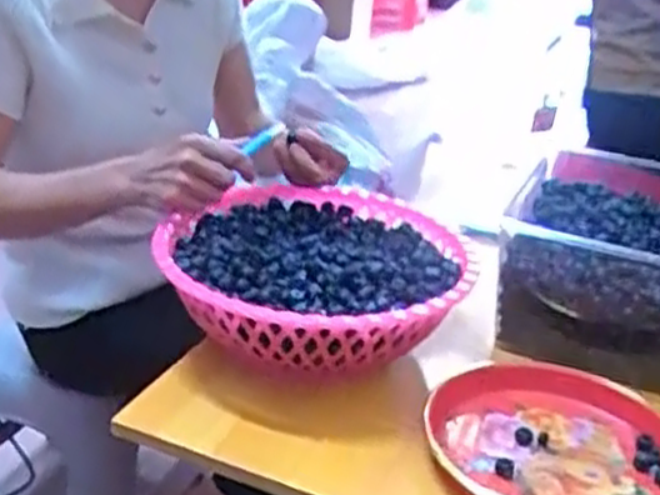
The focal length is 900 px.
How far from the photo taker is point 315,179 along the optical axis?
94.0cm

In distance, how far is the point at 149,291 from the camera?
100.8cm

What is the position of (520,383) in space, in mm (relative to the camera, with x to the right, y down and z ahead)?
(179, 128, 844)

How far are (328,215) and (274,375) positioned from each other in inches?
8.73

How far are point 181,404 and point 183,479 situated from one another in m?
0.559

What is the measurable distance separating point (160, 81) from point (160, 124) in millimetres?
51

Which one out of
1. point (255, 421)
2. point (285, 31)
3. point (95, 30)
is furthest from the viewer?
point (285, 31)

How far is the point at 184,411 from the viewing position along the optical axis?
81.1 cm

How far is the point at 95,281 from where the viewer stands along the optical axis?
105.5 centimetres

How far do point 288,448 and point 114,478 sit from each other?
0.692 metres

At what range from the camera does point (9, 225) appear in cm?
92.6

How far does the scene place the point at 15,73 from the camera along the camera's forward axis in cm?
94.0

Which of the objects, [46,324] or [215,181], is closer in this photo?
[215,181]

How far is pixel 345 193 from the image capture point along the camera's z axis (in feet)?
3.224

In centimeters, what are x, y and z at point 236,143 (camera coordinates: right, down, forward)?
(-9.0, -10.0, 86.6)

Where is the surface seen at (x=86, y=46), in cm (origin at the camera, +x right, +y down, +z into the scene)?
(-26.3, -21.6, 96.9)

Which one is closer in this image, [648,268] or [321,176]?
[648,268]

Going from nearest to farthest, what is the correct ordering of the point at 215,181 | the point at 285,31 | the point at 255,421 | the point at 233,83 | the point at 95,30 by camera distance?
the point at 255,421 < the point at 215,181 < the point at 95,30 < the point at 233,83 < the point at 285,31

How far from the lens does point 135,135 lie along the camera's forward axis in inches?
41.10

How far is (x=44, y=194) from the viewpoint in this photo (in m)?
0.917

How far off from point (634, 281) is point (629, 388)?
10.1 cm

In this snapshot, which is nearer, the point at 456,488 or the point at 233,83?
the point at 456,488

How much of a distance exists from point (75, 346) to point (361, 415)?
428 mm
